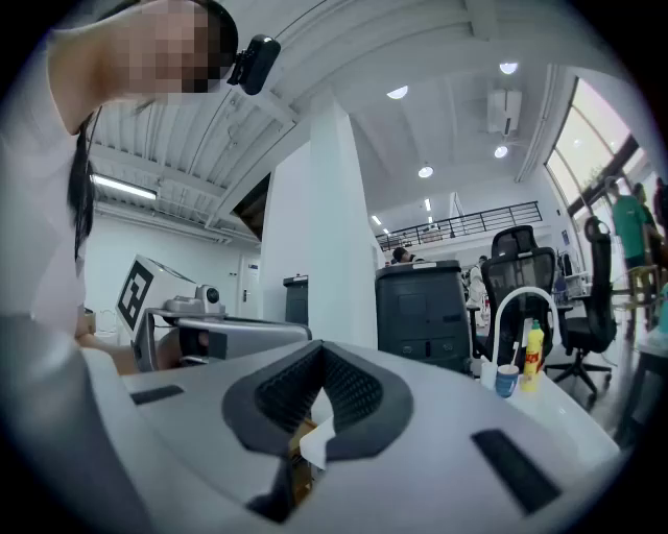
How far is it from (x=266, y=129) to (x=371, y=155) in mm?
3890

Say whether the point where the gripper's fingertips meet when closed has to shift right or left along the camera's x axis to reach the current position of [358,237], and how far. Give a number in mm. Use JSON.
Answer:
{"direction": "right", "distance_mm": 142}

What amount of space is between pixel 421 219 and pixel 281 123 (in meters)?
6.004

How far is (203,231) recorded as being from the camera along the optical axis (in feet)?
9.493

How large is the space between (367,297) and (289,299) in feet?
2.319

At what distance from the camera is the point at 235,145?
1.409m

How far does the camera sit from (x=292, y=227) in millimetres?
1592

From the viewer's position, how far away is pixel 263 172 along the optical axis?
1.657 metres

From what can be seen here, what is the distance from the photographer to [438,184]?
4.537 m

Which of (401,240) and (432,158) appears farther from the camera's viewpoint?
(401,240)

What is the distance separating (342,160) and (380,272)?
64.0 cm

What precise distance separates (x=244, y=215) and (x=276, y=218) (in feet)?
5.041

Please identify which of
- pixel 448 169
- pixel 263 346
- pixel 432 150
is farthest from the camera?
pixel 448 169

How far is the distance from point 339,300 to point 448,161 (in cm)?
593.2

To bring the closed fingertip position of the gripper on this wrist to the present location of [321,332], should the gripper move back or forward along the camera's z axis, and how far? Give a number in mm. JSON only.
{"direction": "forward", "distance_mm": 477}

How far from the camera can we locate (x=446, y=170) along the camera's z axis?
402.2 centimetres

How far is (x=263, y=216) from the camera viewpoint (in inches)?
97.69

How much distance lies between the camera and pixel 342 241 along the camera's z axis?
59.7 cm

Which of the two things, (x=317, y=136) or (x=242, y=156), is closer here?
(x=317, y=136)

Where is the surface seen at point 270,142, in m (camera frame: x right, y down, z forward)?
(-0.558, -1.234, 1.291)

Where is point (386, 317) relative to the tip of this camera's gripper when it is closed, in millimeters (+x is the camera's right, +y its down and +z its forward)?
(348, 243, 739)

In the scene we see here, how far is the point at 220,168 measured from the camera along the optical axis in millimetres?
1703

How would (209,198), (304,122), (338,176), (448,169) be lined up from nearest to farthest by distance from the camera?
(338,176), (304,122), (209,198), (448,169)

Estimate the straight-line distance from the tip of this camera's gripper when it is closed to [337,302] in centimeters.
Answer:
46.8

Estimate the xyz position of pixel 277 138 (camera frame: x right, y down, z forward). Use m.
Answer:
(-0.481, -1.240, 1.248)

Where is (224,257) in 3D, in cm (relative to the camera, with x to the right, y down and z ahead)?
(-244.8, -21.2, 341.8)

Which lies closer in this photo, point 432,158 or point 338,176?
point 338,176
